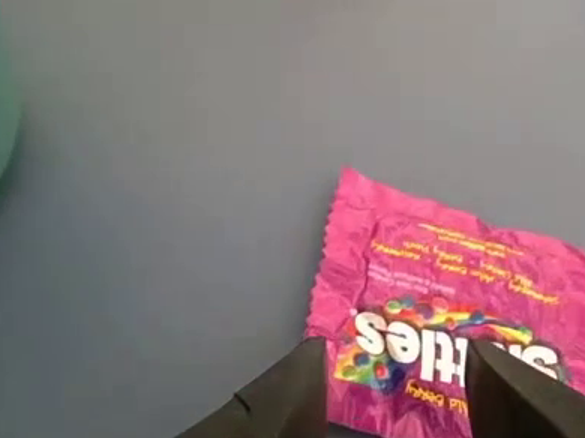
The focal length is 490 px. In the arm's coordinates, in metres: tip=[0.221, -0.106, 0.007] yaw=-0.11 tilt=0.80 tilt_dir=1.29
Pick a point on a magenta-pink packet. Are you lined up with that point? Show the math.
Magenta-pink packet: pixel (434, 279)
Where the gripper would land if it went straight down: (388, 369)
Error right in the image ~ 0.013 m
Error up in the image ~ 0.026 m
Image right, in the arm's axes = (cos(yaw), sin(yaw)) = (cos(-0.11), sin(-0.11)) = (0.994, -0.110)
Image up, in the arm's axes = (-sin(yaw), cos(yaw)) = (0.110, 0.994)
Move = error right * image right + error up * image up = 0.013 * (0.994, -0.110) + 0.026 * (0.110, 0.994) = (0.016, 0.024) m
Target = tip + move = (0.221, -0.106) + (0.016, 0.024) = (0.237, -0.082) m
Distance to move = sqrt(0.016**2 + 0.024**2) = 0.029 m
Lined up (within 0.02 m)? 0.029 >= 0.02, so no
